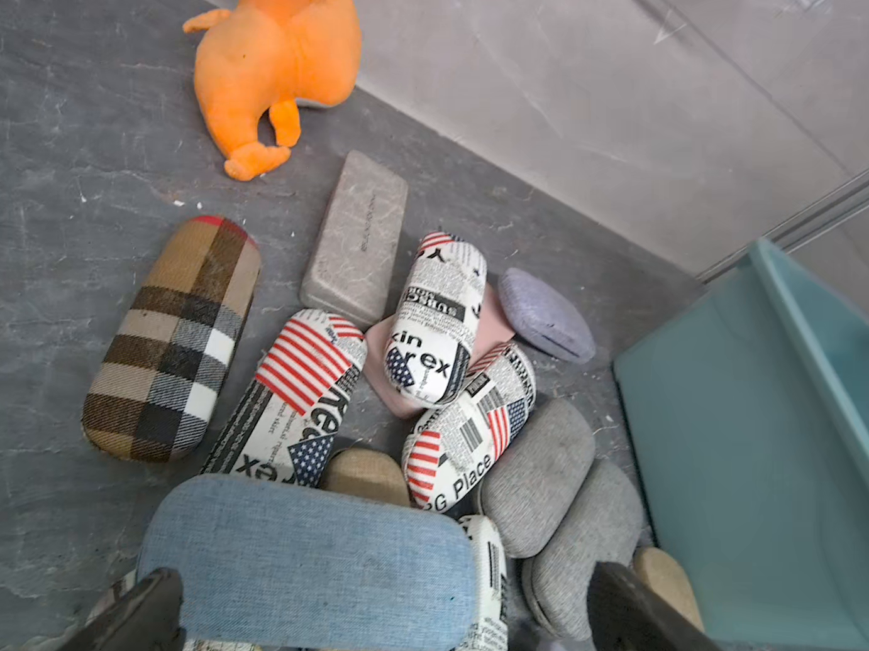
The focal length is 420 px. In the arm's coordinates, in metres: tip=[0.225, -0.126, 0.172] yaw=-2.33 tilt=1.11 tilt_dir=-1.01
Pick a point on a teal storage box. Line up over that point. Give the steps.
Teal storage box: pixel (824, 513)
Spot straight below the gripper: (274, 622)
Offset right in the image ≈ 0.338 m
Offset up in the image ≈ 0.063 m
Image right, in the arm's axes = (cos(yaw), sin(yaw)) = (cos(-2.33), sin(-2.33)) = (-0.688, -0.725)
Image up, in the arm's axes = (-sin(yaw), cos(yaw)) = (0.725, -0.688)
Move = offset right · image right + offset up · image up = 0.338 · (-0.688, -0.725) + 0.063 · (0.725, -0.688) = (-0.187, -0.288) m
New position = tip + move = (0.225, -0.126) + (-0.187, -0.288) = (0.038, -0.414) m
Length of the move = √((-0.187)² + (-0.288)²) = 0.343 m
Lined up to begin with (within 0.02 m)? 0.343 ≥ 0.02, so no
